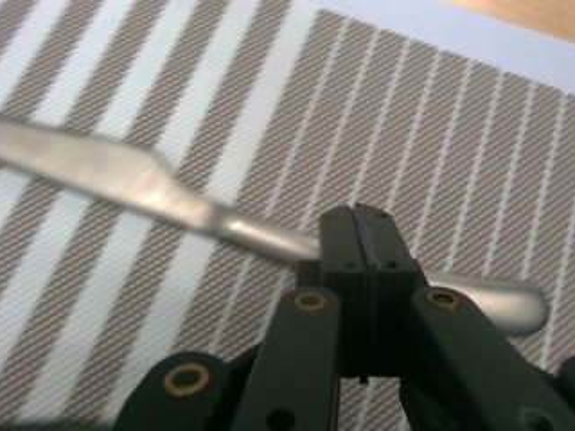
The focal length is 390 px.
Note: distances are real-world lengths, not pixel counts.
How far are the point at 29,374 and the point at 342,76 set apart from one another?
14.3 centimetres

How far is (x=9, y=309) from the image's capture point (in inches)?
5.05

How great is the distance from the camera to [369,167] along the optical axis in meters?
0.137

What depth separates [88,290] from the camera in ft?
0.424

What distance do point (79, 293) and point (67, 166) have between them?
0.043m

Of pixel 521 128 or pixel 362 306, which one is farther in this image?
pixel 521 128

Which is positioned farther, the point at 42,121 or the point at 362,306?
the point at 42,121

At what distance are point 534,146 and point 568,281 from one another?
5.0cm

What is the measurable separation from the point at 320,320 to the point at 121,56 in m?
0.132

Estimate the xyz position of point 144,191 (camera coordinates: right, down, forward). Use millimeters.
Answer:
(-47, -8, 134)

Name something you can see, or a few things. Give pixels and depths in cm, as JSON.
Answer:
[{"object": "knife", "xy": [128, 184], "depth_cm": 13.5}, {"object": "striped mat", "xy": [493, 162], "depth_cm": 13.7}]

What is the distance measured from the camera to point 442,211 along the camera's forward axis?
0.438 ft

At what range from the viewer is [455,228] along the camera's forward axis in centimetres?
13.2

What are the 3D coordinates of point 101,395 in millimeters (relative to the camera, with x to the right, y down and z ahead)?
(-56, 55, 122)

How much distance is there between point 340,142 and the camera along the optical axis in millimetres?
140

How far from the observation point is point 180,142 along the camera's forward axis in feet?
0.461

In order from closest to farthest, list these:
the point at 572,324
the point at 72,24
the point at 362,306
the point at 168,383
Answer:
the point at 168,383 → the point at 362,306 → the point at 572,324 → the point at 72,24

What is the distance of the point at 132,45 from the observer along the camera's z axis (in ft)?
0.493
